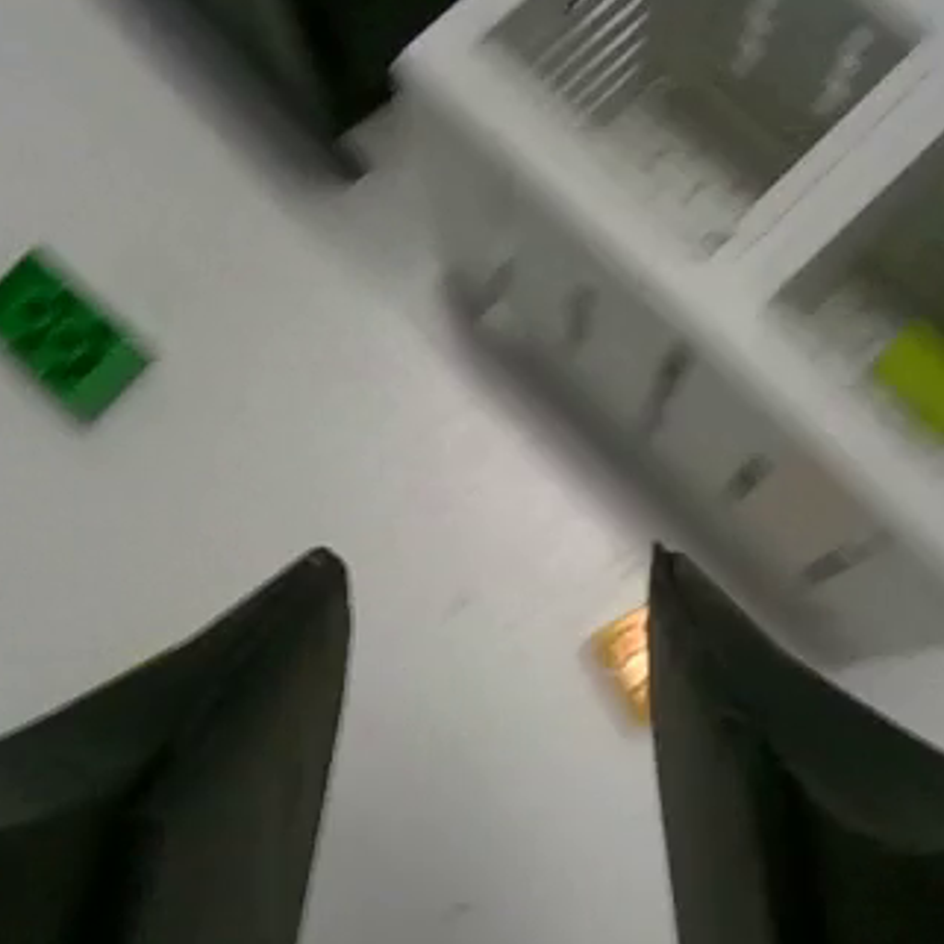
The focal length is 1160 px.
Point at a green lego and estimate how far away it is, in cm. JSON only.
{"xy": [77, 351], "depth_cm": 36.5}
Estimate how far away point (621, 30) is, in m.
0.322
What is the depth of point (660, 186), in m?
0.369
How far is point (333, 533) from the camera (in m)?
0.372
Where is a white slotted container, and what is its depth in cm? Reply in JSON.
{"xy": [710, 154], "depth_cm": 37.3}
